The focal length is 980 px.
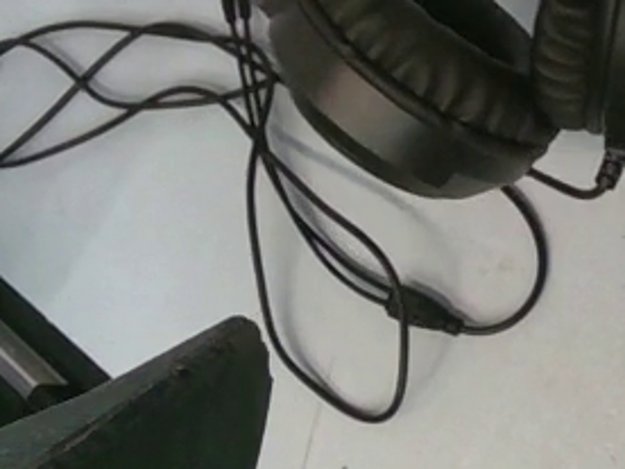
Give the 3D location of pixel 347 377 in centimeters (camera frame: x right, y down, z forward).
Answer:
(1.7, 6.2, 43.3)

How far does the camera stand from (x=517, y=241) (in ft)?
1.319

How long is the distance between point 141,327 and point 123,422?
387 mm

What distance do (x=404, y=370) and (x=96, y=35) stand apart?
24.6 cm

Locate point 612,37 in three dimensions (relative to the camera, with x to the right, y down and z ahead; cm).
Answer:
(8.1, -5.4, 25.6)

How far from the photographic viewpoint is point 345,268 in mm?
442

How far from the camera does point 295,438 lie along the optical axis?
44.2cm

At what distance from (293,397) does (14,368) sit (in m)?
0.155

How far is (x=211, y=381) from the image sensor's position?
134 millimetres

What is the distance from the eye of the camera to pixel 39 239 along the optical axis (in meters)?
0.532

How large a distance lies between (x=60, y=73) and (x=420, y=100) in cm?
30.3

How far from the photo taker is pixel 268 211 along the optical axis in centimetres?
46.7

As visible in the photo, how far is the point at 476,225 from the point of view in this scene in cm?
41.2

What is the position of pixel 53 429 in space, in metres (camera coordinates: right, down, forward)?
(-0.026, 0.020, 0.110)

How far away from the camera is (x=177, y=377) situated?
12.5 cm

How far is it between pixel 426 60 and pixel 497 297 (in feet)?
0.485

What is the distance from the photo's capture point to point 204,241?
482 mm

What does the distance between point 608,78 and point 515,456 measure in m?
0.183
